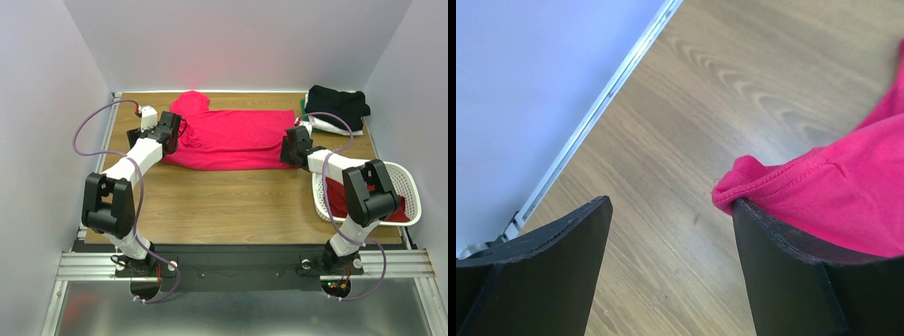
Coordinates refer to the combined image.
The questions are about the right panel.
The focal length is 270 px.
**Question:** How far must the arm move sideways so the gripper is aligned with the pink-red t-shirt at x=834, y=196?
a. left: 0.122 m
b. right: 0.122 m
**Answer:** b

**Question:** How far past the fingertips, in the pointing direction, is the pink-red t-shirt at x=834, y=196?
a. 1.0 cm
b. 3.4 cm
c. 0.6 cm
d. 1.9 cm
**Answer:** b

